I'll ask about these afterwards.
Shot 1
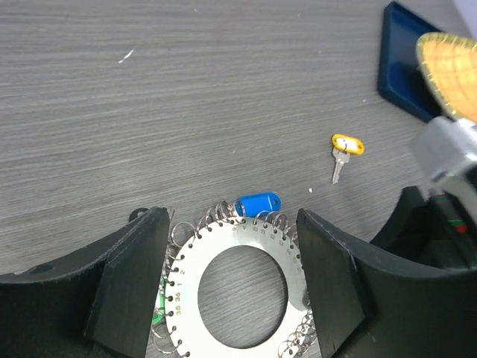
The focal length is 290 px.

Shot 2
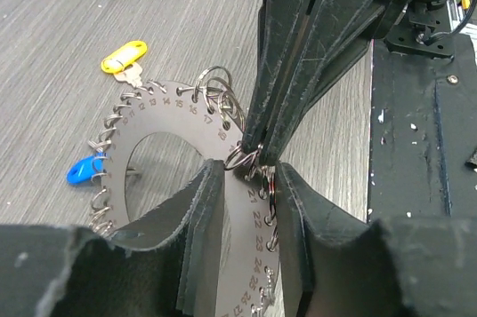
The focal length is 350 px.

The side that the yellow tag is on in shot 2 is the left.
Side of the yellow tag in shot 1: right.
